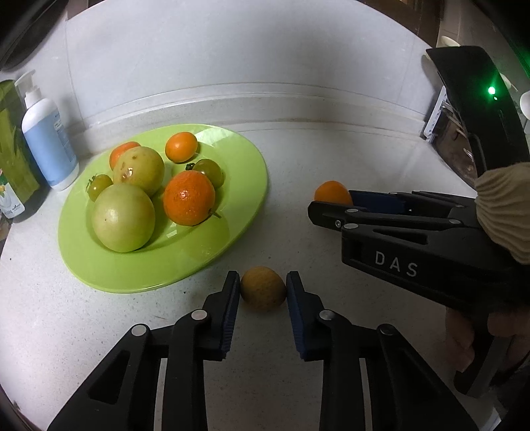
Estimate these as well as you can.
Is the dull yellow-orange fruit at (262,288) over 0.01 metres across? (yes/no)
yes
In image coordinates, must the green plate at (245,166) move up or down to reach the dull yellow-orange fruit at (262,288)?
down
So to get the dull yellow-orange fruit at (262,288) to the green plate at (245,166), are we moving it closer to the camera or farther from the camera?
farther
